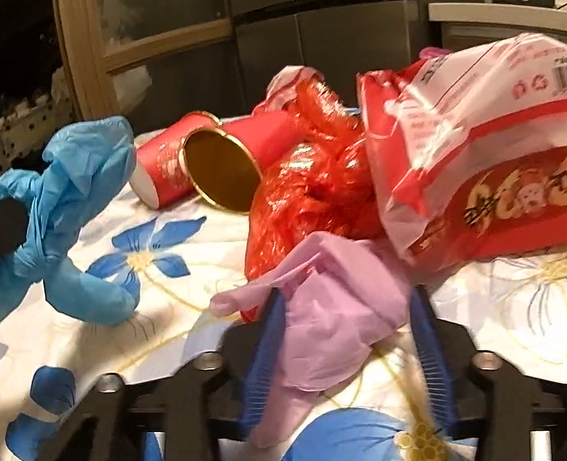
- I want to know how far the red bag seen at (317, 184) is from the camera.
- 0.178 meters
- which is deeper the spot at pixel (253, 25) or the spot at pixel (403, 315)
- the spot at pixel (253, 25)
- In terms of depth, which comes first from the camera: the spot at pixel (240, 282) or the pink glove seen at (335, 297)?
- the pink glove seen at (335, 297)
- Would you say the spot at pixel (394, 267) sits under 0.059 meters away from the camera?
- no
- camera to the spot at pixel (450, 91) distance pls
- 0.135 meters
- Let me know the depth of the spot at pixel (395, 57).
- 0.746 meters
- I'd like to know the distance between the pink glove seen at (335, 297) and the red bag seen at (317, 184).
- 0.071 meters
